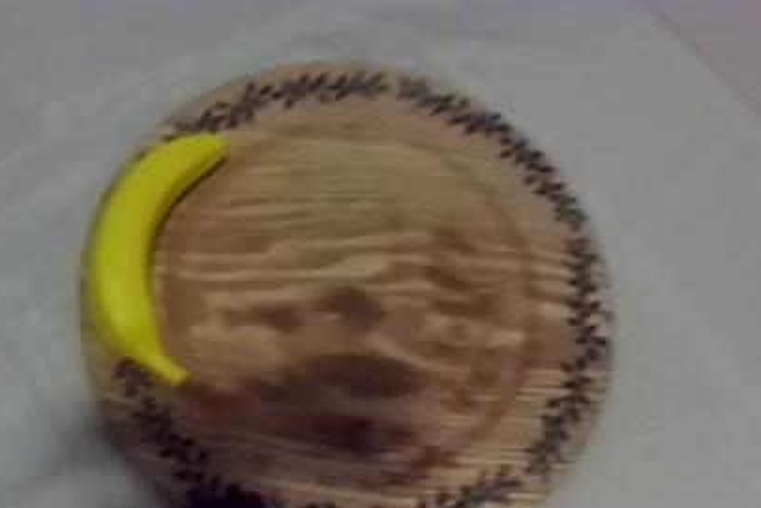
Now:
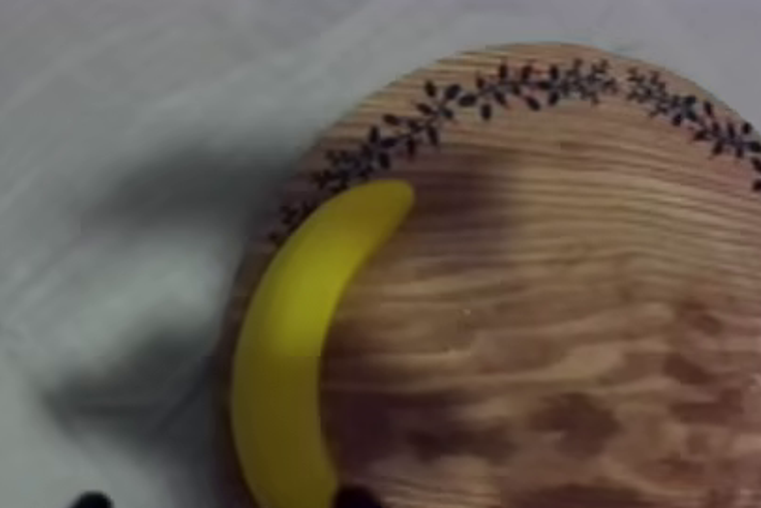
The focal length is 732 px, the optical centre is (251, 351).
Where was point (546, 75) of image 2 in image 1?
[336, 81]
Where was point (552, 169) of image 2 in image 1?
[337, 140]
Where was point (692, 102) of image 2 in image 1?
[450, 99]
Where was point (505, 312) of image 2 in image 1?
[295, 229]
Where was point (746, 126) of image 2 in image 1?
[496, 114]
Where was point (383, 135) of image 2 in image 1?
[214, 114]
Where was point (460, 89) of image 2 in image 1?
[272, 87]
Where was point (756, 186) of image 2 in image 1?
[502, 155]
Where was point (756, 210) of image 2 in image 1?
[502, 171]
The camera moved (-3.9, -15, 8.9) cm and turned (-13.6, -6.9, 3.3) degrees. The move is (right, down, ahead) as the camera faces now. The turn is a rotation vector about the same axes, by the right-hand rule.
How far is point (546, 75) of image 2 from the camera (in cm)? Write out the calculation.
Match in image 1: (336, 81)
Lens distortion: too large to triangulate
Estimated depth ≈ 28.6 cm
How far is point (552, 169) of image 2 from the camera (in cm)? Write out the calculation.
Match in image 1: (337, 140)
Lens distortion: too large to triangulate
Estimated depth ≈ 28.8 cm
